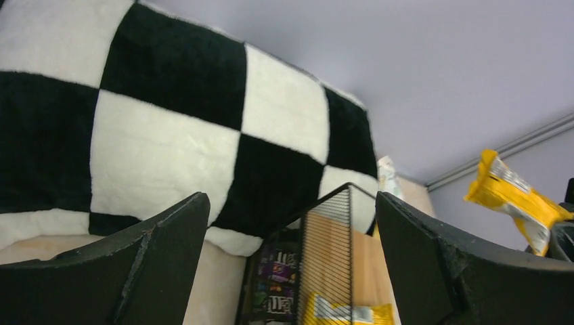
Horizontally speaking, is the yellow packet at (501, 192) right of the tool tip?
yes
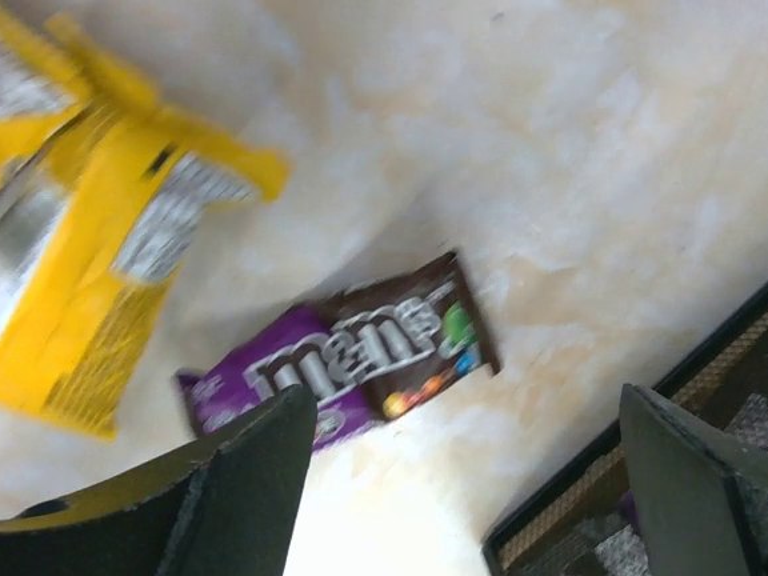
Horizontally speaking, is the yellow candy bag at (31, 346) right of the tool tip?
no
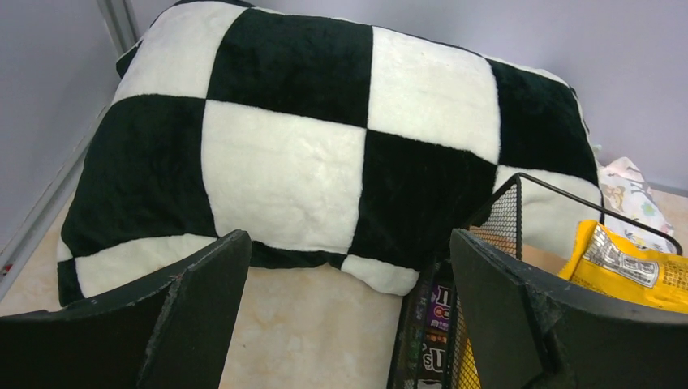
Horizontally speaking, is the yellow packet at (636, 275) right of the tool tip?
yes
